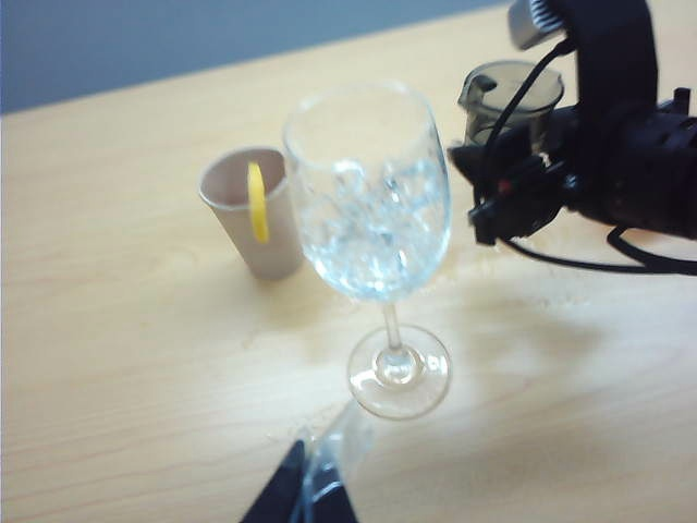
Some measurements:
The camera sees the spot at pixel <514, 326> at a depth of thirty-six centimetres.
The spot at pixel <283, 487> lies at roughly eight centimetres from the camera.
The segment joining the spot at pixel <329, 359> and the spot at pixel <198, 132> has a length of thirty-nine centimetres.
Between the spot at pixel <640, 126> and the spot at pixel <80, 235>, the lens is nearest to the spot at pixel <640, 126>.
The spot at pixel <198, 132> lies at roughly sixty-two centimetres from the camera.
